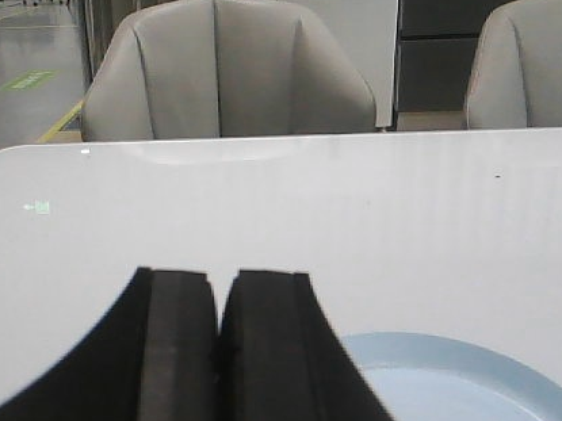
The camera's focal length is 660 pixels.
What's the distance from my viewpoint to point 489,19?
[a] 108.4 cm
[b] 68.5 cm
a
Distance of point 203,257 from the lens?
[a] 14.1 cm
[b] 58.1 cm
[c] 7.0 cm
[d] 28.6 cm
b
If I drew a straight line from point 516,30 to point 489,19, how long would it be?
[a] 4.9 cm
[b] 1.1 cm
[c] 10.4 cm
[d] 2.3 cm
a
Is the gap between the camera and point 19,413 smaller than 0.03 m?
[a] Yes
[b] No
b
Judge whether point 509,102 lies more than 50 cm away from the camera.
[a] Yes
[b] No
a
